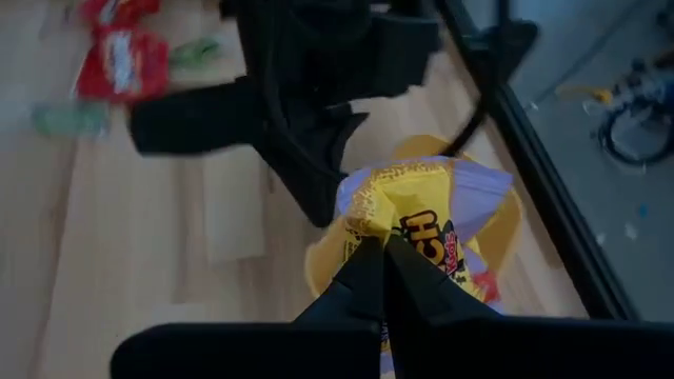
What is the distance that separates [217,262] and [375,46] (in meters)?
0.175

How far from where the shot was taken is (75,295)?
213 millimetres

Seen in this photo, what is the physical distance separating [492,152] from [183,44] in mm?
322

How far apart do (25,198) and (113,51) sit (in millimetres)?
139

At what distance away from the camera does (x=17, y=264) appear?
0.706 ft

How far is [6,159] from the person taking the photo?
245 mm

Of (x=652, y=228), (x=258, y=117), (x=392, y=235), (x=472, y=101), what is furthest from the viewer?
(x=652, y=228)

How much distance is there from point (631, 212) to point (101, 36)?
1.925m

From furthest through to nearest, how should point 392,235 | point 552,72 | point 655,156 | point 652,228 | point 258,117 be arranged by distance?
point 552,72
point 655,156
point 652,228
point 258,117
point 392,235

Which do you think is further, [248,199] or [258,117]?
[248,199]

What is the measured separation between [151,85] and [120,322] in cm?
19.4

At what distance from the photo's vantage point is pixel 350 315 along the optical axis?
60 mm

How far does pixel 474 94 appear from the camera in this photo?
15.04 inches

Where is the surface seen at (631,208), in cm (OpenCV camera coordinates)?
(128.7, 7.6, 150.3)

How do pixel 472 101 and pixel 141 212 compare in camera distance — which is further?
pixel 472 101

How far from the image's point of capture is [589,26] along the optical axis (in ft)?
7.269

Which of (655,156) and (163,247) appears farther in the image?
(655,156)

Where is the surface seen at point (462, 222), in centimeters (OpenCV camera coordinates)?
(4.3, 1.1, 12.1)

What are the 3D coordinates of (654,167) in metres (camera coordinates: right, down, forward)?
(1.532, -0.116, 1.659)

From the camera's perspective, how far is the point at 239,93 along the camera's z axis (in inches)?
5.99

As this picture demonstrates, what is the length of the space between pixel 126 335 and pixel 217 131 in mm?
151

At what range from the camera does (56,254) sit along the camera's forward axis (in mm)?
222

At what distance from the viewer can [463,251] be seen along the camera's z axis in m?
0.124
